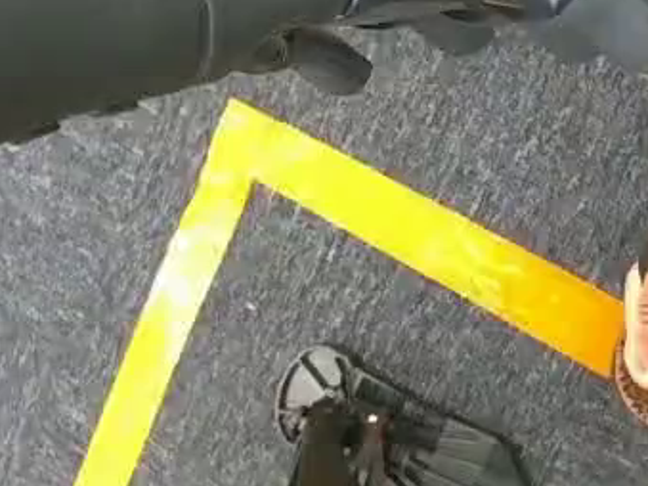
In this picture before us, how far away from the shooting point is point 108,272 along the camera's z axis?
0.707 m

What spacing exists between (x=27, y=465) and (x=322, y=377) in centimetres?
29.6

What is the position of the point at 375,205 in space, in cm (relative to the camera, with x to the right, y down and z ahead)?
(3.9, -2.7, 59.3)

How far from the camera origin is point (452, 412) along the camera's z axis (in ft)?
1.817

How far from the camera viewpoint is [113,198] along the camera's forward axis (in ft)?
2.321

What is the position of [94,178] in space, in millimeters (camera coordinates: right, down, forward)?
(-182, -52, 718)

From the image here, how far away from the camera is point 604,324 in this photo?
50.8 centimetres

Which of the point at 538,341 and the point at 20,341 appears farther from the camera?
the point at 20,341

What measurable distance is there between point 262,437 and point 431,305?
0.559 ft

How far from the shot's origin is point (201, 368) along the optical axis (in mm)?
661

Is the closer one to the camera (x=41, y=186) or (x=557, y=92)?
(x=557, y=92)

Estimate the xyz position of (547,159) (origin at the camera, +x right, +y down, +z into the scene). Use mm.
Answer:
(150, -56, 532)

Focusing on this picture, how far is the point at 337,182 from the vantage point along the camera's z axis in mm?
608

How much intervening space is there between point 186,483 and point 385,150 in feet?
0.998

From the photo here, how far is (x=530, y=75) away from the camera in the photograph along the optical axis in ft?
1.772

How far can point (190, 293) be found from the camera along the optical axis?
0.669 meters

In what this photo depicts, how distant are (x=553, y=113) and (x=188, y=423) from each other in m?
0.368

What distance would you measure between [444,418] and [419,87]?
0.760 ft

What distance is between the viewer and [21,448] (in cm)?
74.2

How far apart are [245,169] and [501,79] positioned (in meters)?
0.211

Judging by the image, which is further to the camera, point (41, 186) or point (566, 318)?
point (41, 186)
